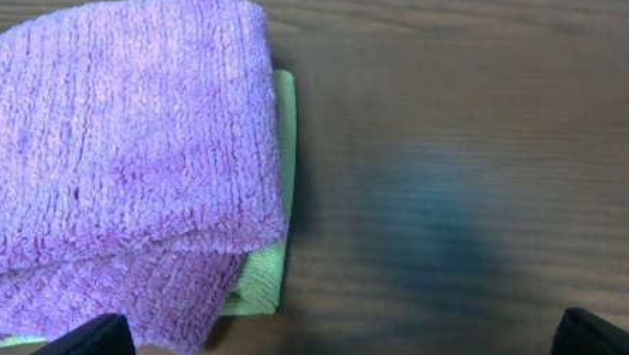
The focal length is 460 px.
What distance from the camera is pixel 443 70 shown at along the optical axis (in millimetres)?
266

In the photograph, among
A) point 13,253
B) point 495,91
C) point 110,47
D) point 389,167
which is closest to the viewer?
point 13,253

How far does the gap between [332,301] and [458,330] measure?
0.174ft

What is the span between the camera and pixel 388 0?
0.303m

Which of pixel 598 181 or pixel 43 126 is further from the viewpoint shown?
pixel 598 181

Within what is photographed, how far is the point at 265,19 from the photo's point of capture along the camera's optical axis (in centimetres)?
21.0

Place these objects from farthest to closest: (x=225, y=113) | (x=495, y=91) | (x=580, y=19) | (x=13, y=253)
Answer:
1. (x=580, y=19)
2. (x=495, y=91)
3. (x=225, y=113)
4. (x=13, y=253)

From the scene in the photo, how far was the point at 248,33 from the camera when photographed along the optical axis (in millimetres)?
201

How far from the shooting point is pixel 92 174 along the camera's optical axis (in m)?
0.165

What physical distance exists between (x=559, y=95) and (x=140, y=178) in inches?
8.72

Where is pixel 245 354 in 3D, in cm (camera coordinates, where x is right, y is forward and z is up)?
(-2.8, 18.7, -7.1)

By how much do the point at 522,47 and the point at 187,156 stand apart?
0.215 meters

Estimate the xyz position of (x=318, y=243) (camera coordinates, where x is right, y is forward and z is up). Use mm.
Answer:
(2, 211, -30)

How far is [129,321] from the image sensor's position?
158 millimetres

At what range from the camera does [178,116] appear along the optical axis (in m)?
0.177

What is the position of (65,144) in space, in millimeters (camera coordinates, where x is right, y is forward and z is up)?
(-93, 175, 12)

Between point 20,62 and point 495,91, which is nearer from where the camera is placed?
point 20,62

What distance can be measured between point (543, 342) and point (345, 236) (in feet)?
0.425

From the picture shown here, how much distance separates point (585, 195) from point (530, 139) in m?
0.039

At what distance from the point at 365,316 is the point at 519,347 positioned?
2.47 inches

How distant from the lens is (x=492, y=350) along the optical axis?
18.1 cm

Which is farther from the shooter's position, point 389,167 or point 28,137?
point 389,167

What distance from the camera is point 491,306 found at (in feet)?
0.625
